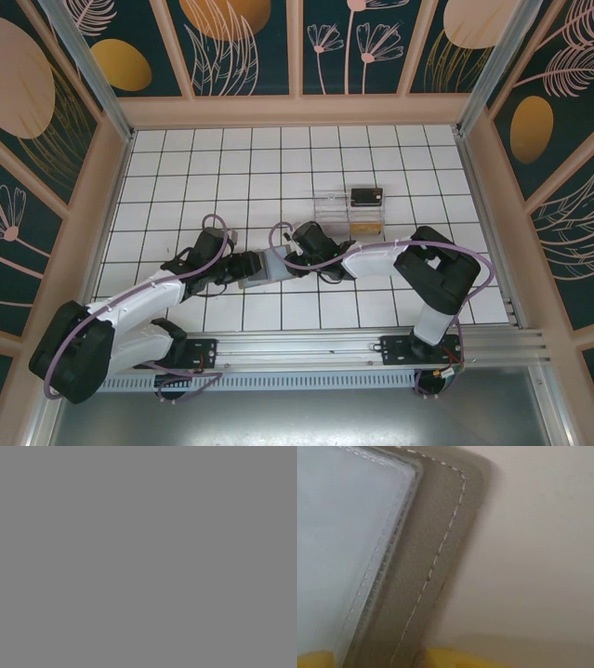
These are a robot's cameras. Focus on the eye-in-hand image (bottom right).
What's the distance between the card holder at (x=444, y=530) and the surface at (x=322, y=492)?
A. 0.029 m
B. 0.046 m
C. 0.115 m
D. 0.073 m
A. 0.029 m
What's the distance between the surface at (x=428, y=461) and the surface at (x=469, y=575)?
0.027 m
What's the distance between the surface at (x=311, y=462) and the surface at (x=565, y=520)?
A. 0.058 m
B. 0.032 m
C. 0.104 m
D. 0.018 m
A. 0.058 m
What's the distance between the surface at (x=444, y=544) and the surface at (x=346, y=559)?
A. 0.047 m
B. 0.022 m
B. 0.022 m
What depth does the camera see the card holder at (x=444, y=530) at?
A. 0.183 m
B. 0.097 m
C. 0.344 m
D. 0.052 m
B. 0.097 m
